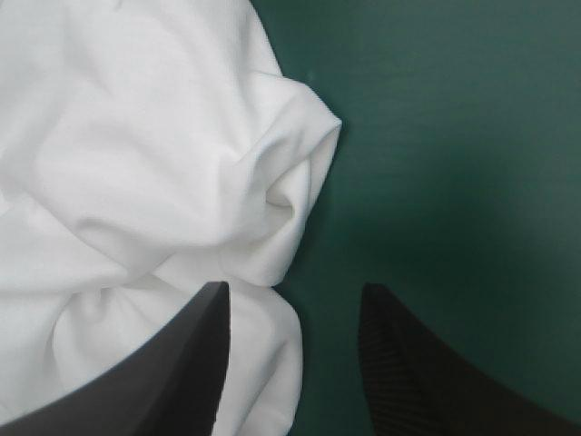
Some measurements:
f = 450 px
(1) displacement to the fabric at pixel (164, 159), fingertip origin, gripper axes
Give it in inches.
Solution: Shift 2.0 inches to the left, 1.0 inches up and 2.6 inches forward.
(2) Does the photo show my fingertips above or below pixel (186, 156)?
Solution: The fingertips appear below pixel (186, 156) in the photo.
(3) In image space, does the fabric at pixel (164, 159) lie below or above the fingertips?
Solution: The fabric at pixel (164, 159) appears above the fingertips in the picture.
